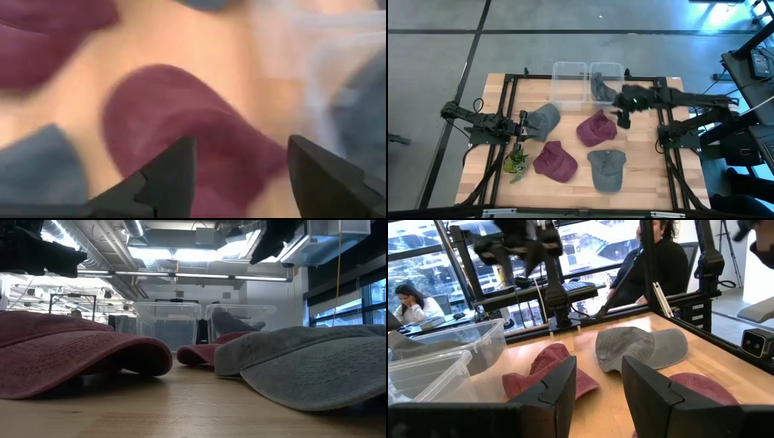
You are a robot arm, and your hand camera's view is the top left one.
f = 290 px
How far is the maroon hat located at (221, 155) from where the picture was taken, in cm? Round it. About 31 centimetres.
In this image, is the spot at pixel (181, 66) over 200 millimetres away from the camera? Yes.
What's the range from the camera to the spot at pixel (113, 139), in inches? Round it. About 13 inches.
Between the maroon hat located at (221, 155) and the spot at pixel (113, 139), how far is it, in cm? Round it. About 12 centimetres.
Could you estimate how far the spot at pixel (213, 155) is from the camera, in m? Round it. About 0.31 metres.
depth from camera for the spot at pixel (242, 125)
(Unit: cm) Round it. About 30 centimetres.
